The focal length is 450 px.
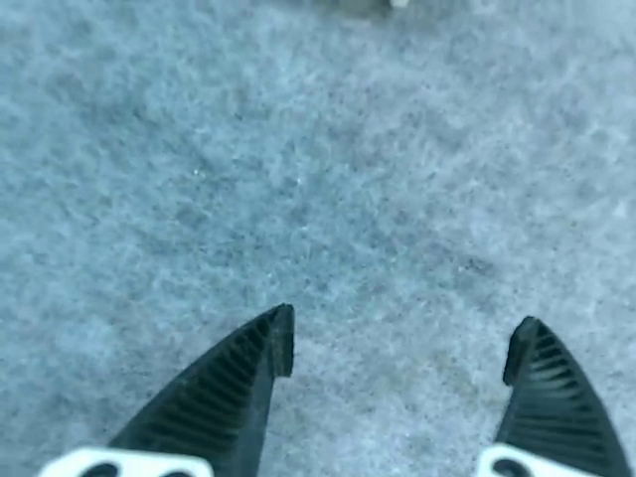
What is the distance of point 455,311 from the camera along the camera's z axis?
12.4 centimetres

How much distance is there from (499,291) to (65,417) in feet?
0.406

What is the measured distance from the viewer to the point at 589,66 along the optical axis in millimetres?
117

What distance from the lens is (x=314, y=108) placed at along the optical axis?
0.115 metres

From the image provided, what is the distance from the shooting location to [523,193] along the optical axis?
12.0 cm

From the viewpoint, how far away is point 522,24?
0.115m

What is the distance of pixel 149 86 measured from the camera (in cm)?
11.3

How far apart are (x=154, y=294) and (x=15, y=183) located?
0.147ft

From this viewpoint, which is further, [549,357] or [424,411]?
[424,411]

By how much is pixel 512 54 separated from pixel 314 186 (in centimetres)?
6.1

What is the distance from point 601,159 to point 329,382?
0.095m

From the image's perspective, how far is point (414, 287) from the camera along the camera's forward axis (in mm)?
122

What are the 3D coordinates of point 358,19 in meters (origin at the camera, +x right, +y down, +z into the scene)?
(0.007, -0.055, 0.113)

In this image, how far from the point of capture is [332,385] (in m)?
0.125

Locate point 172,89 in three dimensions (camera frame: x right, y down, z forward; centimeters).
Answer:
(-4.0, -3.8, 11.3)

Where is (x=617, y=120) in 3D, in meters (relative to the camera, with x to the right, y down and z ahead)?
(0.076, -0.031, 0.119)

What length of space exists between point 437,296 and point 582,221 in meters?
0.044

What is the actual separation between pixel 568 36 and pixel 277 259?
95 millimetres

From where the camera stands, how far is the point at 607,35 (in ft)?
0.381
